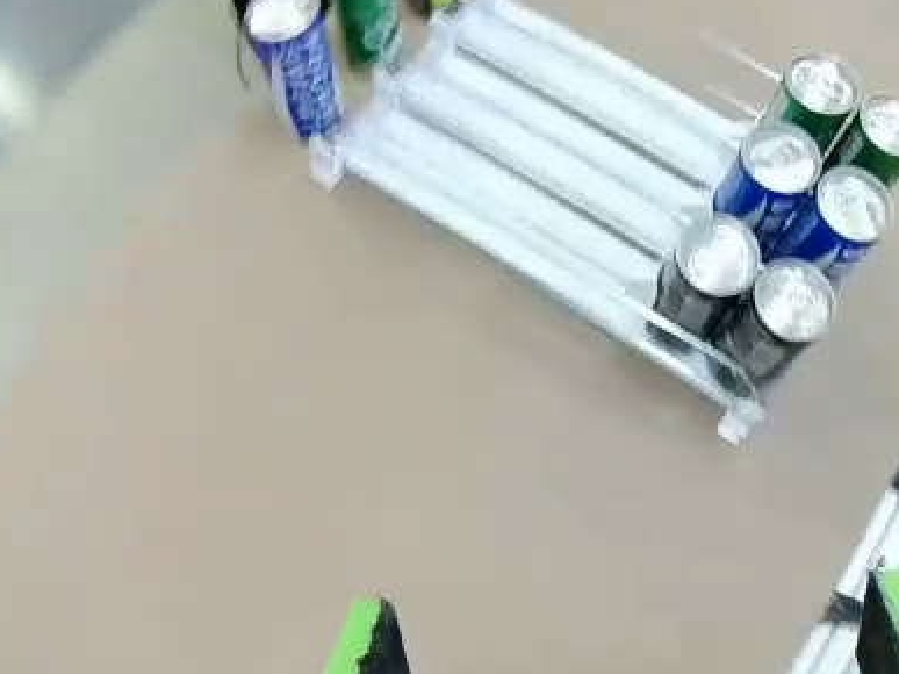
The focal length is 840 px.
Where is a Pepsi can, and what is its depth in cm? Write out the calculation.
Pixel: (779, 163)
Opposite edges: (742, 219), (800, 129)
Apparent size = sqrt((800 - 742)^2 + (219 - 129)^2) = 107 px
Actual size ≈ 6.9 cm
Depth = focal length * actual size / apparent size = 840 * 6.9 / 107 = 54.2 cm
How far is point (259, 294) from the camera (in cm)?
58.8
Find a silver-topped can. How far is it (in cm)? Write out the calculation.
Pixel: (788, 312)
Opposite edges: (751, 291), (805, 346)
Apparent size = sqrt((805 - 751)^2 + (346 - 291)^2) = 77 px
Actual size ≈ 4.5 cm
Depth = focal length * actual size / apparent size = 840 * 4.5 / 77 = 49.1 cm
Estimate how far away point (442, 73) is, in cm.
65.3
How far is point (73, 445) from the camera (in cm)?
54.1
